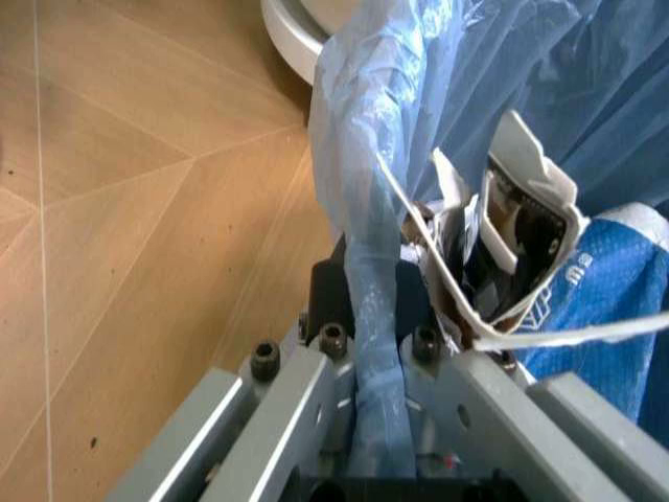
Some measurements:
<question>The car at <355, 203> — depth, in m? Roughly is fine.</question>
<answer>I can't find the car in this picture.</answer>
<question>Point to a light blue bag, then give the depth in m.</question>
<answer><372, 208>, 0.11 meters</answer>
